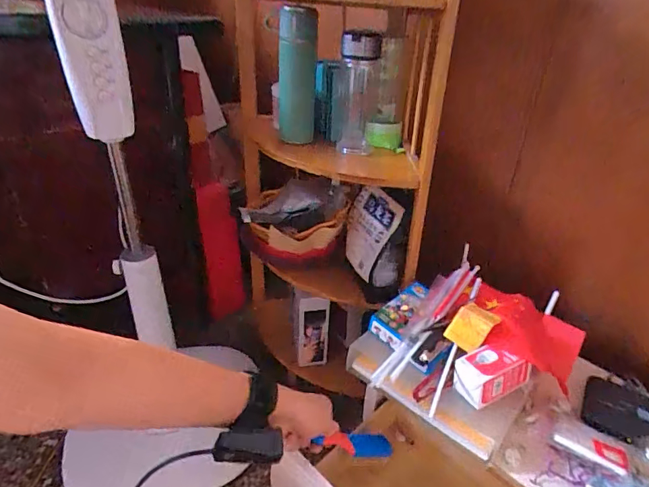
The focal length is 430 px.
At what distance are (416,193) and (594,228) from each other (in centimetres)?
47.2

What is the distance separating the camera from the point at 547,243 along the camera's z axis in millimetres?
960

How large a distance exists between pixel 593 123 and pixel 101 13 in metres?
0.79

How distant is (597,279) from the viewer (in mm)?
922

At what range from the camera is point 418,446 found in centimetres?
76.4

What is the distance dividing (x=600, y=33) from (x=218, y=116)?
3.057 feet

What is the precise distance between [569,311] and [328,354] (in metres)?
0.57

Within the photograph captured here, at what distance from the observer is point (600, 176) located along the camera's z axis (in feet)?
2.72

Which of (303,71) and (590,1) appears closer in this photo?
(590,1)

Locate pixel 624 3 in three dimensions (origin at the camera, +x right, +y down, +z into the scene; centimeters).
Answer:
(39.3, -31.4, 53.5)

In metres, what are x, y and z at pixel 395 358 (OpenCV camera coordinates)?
(0.104, 0.166, 0.613)

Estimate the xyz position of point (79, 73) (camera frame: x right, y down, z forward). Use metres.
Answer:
(-0.301, -0.211, 0.556)

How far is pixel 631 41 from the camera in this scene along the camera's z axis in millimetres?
596

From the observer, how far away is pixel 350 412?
37.37 inches

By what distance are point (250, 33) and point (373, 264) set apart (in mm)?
486

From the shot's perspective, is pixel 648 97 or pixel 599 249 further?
pixel 599 249

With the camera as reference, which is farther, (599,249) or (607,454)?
(599,249)

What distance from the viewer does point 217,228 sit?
3.937 feet

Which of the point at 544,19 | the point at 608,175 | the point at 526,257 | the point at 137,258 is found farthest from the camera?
the point at 526,257

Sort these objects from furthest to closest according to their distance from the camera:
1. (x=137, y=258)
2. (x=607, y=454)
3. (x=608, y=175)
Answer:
1. (x=608, y=175)
2. (x=137, y=258)
3. (x=607, y=454)

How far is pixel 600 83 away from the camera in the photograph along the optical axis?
68.3 centimetres

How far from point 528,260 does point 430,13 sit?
0.65 m

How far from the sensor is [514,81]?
27.95 inches
